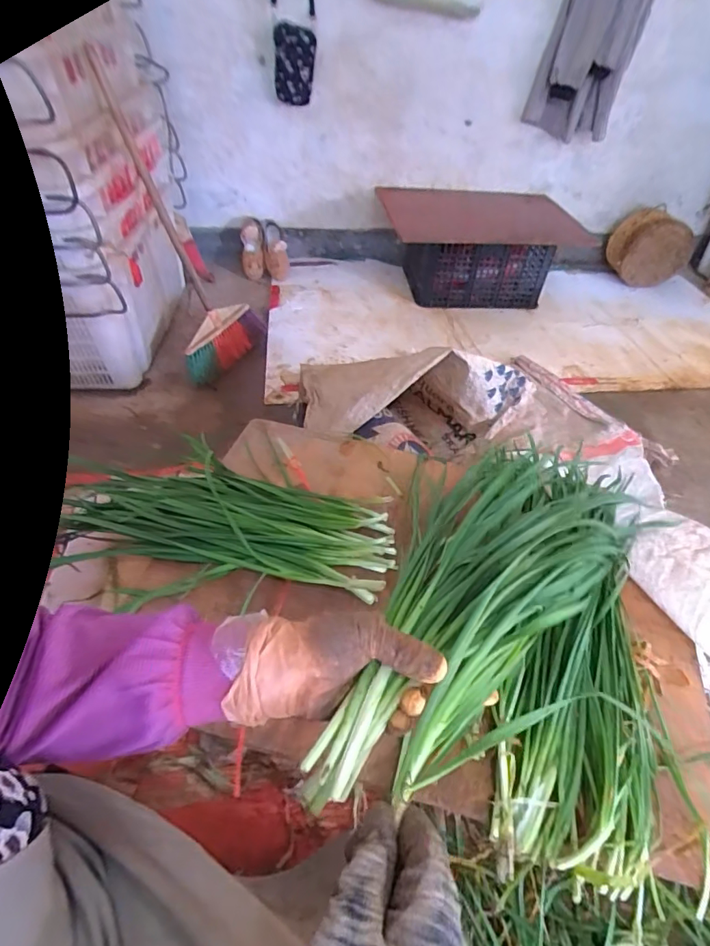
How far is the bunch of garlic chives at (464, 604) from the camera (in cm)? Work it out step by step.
Edge pixels: (576, 462), (311, 811)
Real span: about 36.2 cm
Span in the image = sqrt((576 - 311)^2 + (811 - 462)^2) = 438 px
Focal length: about 480 px
Depth = focal length * real span / span in the image = 480 * 36.2 / 438 = 39.7 cm
